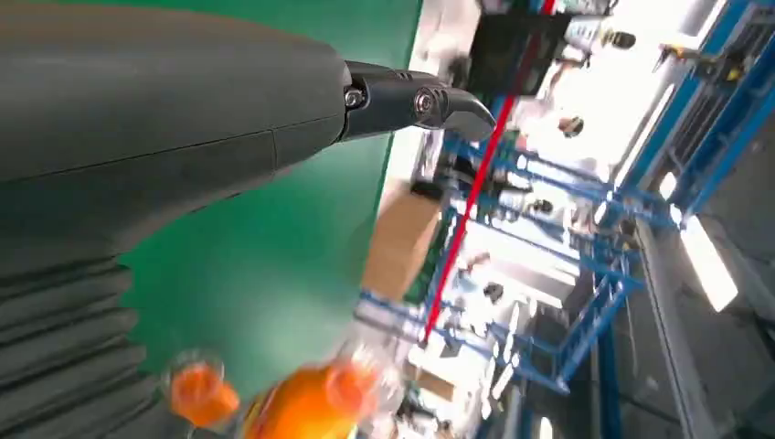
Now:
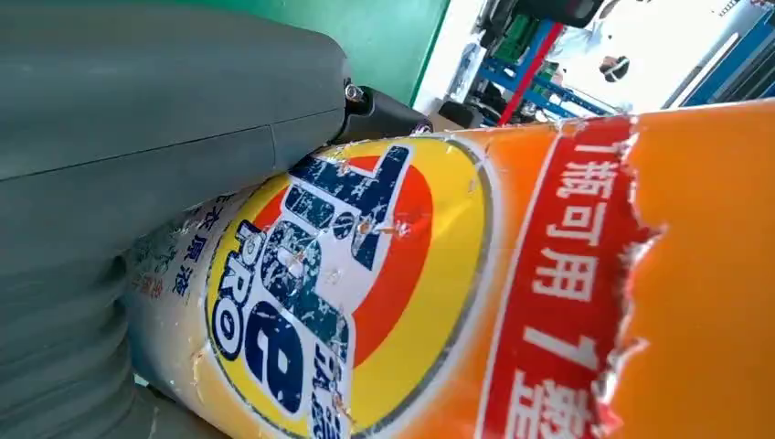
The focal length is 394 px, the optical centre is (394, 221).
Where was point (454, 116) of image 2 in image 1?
[426, 192]
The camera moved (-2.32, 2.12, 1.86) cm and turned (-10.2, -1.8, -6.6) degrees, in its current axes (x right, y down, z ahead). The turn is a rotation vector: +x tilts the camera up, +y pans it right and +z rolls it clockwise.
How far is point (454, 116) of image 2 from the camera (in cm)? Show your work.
Same point in image 1: (426, 192)
Lens distortion: small
Without the rotation = (426, 192) rotated by (10.2, 1.8, 6.6) degrees = (447, 124)
Parallax in y = 124 - 116 = 8 px, too small to triangulate
Depth: about 112.8 cm
